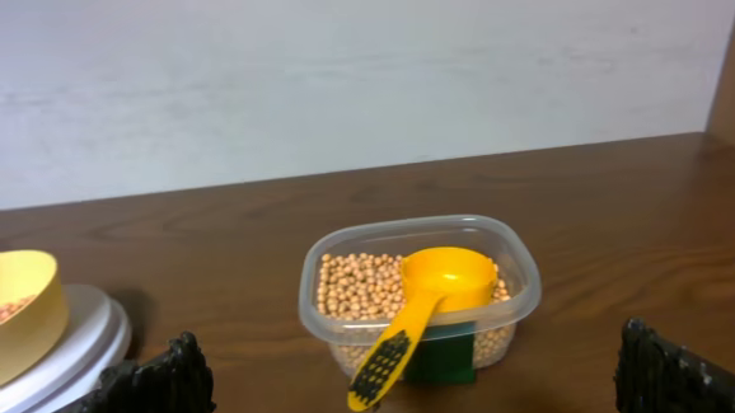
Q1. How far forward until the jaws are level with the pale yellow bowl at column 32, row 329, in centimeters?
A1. 14.0 cm.

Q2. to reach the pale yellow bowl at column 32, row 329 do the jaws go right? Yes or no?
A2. No.

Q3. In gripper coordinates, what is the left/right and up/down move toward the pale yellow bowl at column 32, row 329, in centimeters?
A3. 24.1 cm left, 10.0 cm down.

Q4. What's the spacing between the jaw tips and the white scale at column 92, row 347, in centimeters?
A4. 30.4 cm.

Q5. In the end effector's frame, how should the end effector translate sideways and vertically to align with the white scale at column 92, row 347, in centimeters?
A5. 22.4 cm left, 13.0 cm down.

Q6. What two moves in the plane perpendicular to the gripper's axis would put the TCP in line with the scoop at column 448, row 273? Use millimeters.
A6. 32 mm right, 84 mm down.

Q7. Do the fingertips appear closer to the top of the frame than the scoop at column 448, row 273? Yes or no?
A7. No.

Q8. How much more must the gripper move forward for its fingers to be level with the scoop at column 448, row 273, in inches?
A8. 7.4 in.

